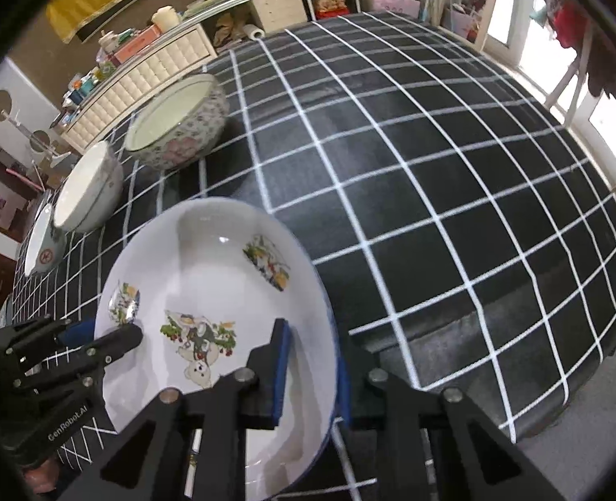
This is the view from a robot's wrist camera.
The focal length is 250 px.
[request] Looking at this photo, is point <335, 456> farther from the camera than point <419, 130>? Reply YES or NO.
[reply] NO
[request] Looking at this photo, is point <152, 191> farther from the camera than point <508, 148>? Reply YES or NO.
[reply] YES
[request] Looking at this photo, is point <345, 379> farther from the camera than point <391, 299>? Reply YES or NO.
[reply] NO
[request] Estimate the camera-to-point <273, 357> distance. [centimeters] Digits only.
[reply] 8.7
